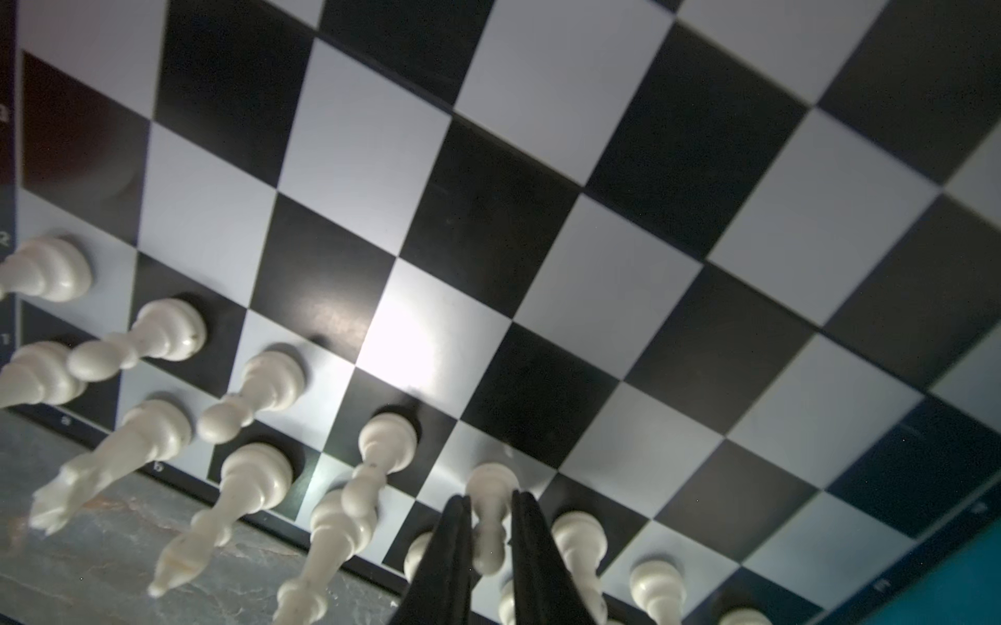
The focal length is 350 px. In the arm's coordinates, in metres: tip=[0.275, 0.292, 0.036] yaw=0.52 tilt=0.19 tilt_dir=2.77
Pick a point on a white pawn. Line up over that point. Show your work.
White pawn: at (490, 487)
Going straight down, the gripper lands at: (485, 511)
Offset right in the picture ~ 0.001 m
Offset up in the picture ~ 0.006 m
Picture right, in the arm's axes = (cos(yaw), sin(yaw)) = (cos(0.52), sin(0.52)) = (0.868, 0.497)
Picture up, in the arm's axes = (-sin(yaw), cos(yaw)) = (-0.497, 0.868)
Move = offset right * picture right + offset up * picture up = 0.001 * (0.868, 0.497) + 0.006 * (-0.497, 0.868) = (-0.002, 0.006) m
New position = tip + move = (0.275, 0.292) + (-0.002, 0.006) = (0.273, 0.298) m
Distance to move = sqrt((-0.002)**2 + 0.006**2) = 0.006 m
Lined up to begin with (within 0.02 m)? 0.006 < 0.02, so yes
